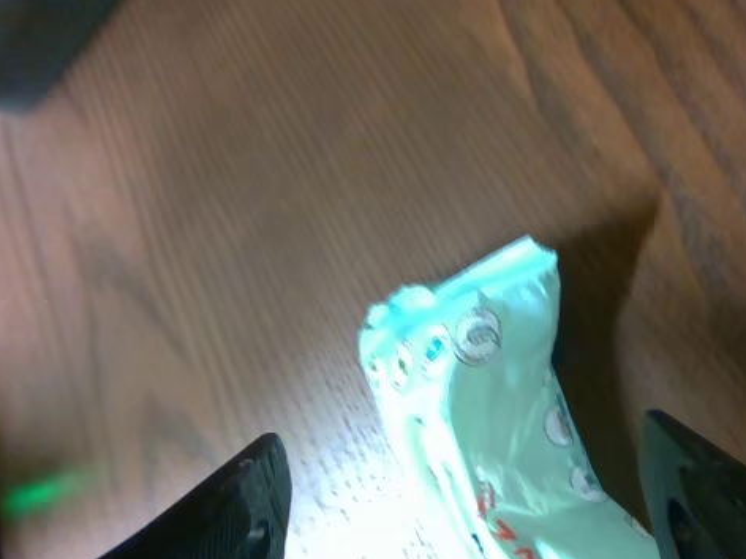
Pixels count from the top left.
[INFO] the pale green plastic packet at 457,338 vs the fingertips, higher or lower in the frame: higher
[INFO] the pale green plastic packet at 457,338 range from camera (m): 0.110
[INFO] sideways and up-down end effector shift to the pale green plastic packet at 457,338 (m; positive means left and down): -0.002, -0.014
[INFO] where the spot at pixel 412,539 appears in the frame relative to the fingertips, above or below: below
